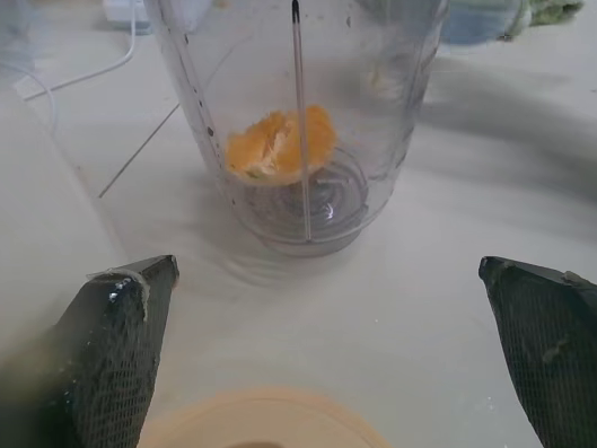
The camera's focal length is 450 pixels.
Operator: Looking at this photo, would you say pixel <525, 24> is nearer to the camera than pixel <312, 348>?
a: Yes
b: No
Robot: b
Operator: What's the distance to pixel <193, 194> from the camera position?
a: 136 millimeters
b: 295 millimeters
c: 63 millimeters
d: 29 millimeters
Robot: b
Operator: depth check: pixel <558, 283> vs pixel <553, 111>, which is farther
a: pixel <553, 111>
b: pixel <558, 283>
Robot: a
Operator: Check which of pixel <420, 326> and pixel <23, 122> is farther from the camera.
a: pixel <420, 326>
b: pixel <23, 122>
Robot: a
Operator: I want to know how far pixel <558, 283> is from pixel <420, 326>.
a: 155 millimeters
b: 231 millimeters
Robot: a
